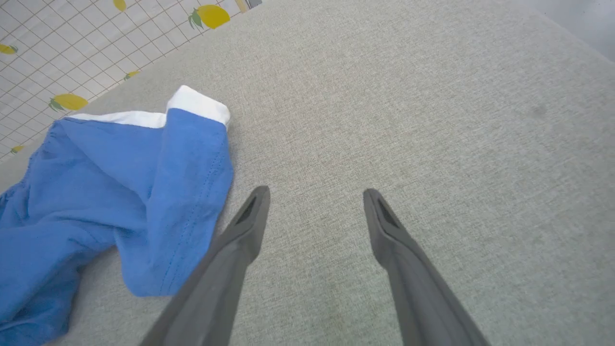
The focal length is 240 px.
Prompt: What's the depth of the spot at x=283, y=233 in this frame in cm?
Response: 15.3 centimeters

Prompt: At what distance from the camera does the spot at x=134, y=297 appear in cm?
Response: 16.4 centimeters

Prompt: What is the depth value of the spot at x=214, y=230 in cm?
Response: 16.4 centimeters

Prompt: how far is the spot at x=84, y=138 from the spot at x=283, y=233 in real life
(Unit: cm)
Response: 20.7 centimeters

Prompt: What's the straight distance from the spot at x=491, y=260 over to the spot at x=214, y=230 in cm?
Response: 16.4 centimeters

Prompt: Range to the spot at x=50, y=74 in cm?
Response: 69.8 centimeters

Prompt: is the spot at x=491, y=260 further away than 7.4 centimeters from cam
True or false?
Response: True

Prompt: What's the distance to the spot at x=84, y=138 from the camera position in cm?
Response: 20.7 centimeters

